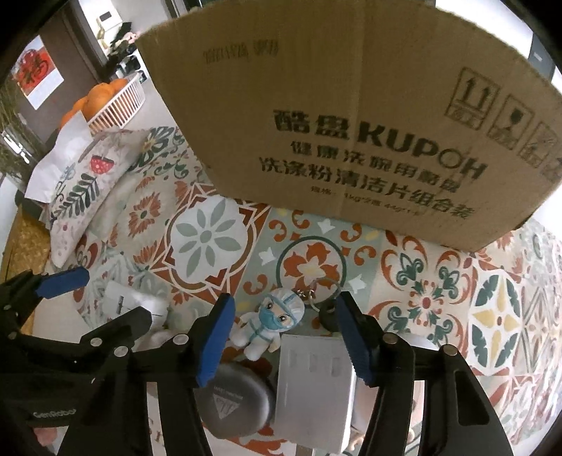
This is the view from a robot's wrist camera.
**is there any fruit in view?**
Yes, orange fruit at the upper left.

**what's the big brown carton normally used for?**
It's used for packing, shipping and storing goods.

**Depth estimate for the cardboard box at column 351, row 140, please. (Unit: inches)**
The depth is 3.4 in.

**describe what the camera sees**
A black gripper with blue-tipped fingers is over a patterned tabletop holding a small doll-like charm, a grey box and other small items, with a large cardboard box behind them.

